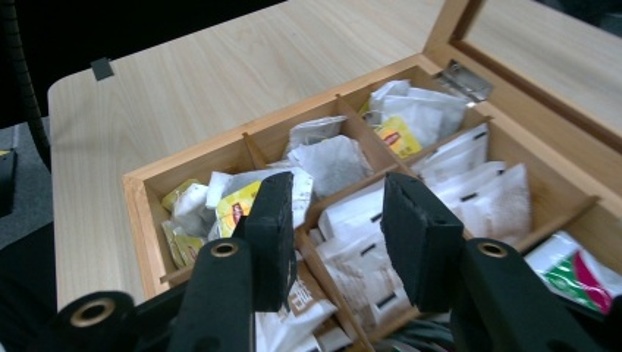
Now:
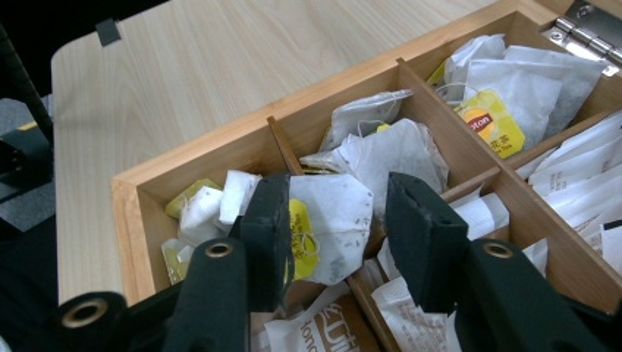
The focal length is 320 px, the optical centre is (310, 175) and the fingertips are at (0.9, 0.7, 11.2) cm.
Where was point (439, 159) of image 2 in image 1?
[366, 163]
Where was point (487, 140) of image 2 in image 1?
[397, 150]
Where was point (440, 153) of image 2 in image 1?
[367, 160]
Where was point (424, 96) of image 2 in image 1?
[354, 120]
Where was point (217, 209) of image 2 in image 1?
[204, 199]
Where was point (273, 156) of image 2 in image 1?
[246, 162]
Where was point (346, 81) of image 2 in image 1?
[300, 108]
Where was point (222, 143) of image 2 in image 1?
[208, 150]
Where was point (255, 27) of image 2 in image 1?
[232, 69]
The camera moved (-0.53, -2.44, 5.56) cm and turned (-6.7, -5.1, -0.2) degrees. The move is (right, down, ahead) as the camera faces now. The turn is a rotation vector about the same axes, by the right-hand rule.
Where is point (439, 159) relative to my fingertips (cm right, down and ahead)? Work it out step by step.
In image 1: (366, 163)
Lens distortion: small
Without the rotation = (366, 163) rotated by (6.7, 5.1, 0.2) degrees = (397, 125)
Parallax in x = 397 - 439 = -42 px
Pixels from centre = 397 - 310 = 87 px
Depth = (focal length * move right - pixels from centre * move ahead) / parallax = (320 * (-0.53) - 87 * 5.56) / (-42) = (-169.6 - 483.72) / (-42) = -653.32 / (-42) = 15.6 cm
Right of the camera = (x - centre x) * depth / focal length = (439 - 310) * 15.6 / 320 = 6.3 cm
Down from the camera = (y - centre y) * depth / focal length = (159 - 175) * 15.6 / 320 = -0.8 cm
Offset = (right, down, depth) - fingertips = (6.3, -0.8, 15.6) - (0.9, 0.7, 11.2) = (5.4, -1.5, 4.4) cm
Would the fingertips close on that exact spot? no
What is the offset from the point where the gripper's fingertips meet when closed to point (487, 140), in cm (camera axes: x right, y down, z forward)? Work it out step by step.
In image 1: (397, 150)
Lens distortion: small
Without the rotation = (397, 150) rotated by (6.7, 5.1, 0.2) degrees = (430, 111)
Parallax in x = 430 - 487 = -57 px
Pixels from centre = 430 - 310 = 120 px
Depth = (focal length * move right - pixels from centre * move ahead) / parallax = (320 * (-0.53) - 120 * 5.56) / (-57) = (-169.6 - 667.2) / (-57) = -836.8 / (-57) = 14.7 cm
Right of the camera = (x - centre x) * depth / focal length = (487 - 310) * 14.7 / 320 = 8.1 cm
Down from the camera = (y - centre y) * depth / focal length = (140 - 175) * 14.7 / 320 = -1.6 cm
Offset = (right, down, depth) - fingertips = (8.1, -1.6, 14.7) - (0.9, 0.7, 11.2) = (7.2, -2.3, 3.5) cm
Would the fingertips close on that exact spot? no
